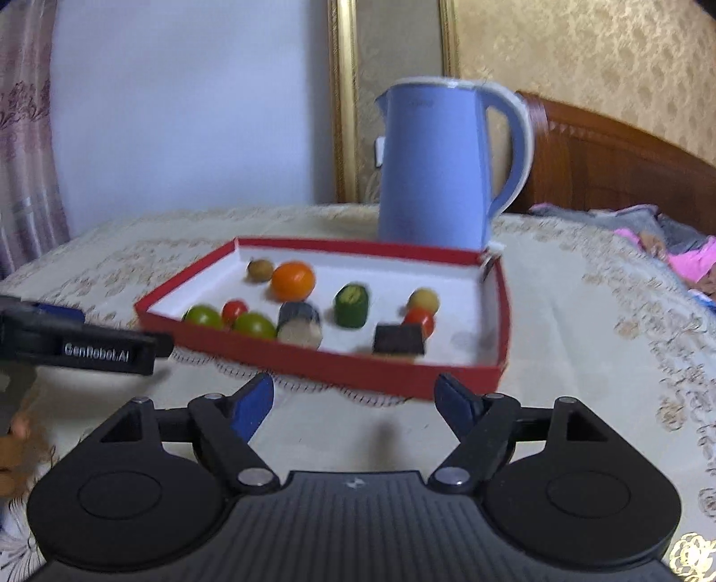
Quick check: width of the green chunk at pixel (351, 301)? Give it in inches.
1.1 inches.
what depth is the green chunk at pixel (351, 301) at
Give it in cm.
27.1 centimeters.
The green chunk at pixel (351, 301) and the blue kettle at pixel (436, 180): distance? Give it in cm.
19.9 centimeters.
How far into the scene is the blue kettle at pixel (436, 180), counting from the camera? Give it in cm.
37.0 centimeters.
